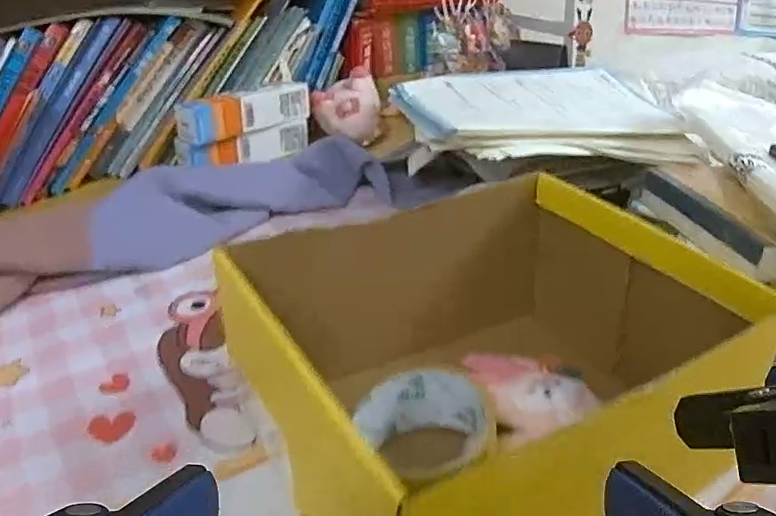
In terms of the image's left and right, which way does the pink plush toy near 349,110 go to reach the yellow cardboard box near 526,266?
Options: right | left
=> right
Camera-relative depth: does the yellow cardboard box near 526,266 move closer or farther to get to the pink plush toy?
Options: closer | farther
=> farther
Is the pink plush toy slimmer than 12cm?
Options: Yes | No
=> Yes
